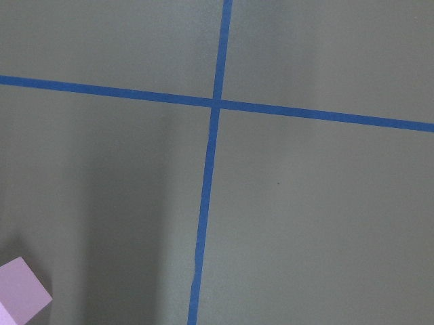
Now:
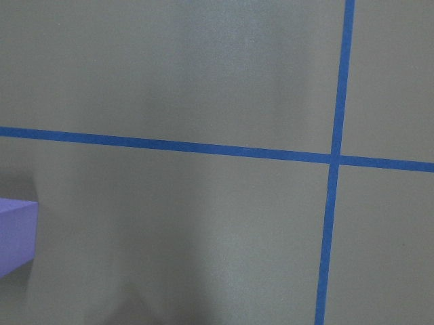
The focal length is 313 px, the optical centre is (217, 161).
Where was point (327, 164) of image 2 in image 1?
[210, 108]
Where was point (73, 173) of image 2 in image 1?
out of view
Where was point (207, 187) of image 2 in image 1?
[97, 126]
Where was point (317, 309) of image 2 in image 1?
[198, 243]
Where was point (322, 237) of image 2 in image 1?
[204, 175]
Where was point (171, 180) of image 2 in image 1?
[64, 119]
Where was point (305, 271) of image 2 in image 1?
[187, 207]
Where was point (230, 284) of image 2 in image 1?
[116, 218]
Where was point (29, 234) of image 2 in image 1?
out of view
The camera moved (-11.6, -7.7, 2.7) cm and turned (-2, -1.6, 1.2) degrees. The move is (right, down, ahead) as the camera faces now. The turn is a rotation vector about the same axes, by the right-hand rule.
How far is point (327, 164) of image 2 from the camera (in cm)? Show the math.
Match in image 1: (210, 108)
Lens distortion: small
Corrected for the turn = (210, 108) rotated by (2, 1.6, -1.2) degrees = (217, 97)
Disparity in x = 217 - 327 = -110 px
Pixels from centre = 217 - 217 = 0 px
Depth = (focal length * move right - pixels from centre * move ahead) / disparity = (313 * (-11.6) - 0 * 2.7) / (-110) = (-3630.8 - 0) / (-110) = -3630.8 / (-110) = 33.0 cm
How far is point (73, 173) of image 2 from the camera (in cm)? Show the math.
Match in image 1: out of view, so can't triangulate
Estimated depth ~ 33.1 cm
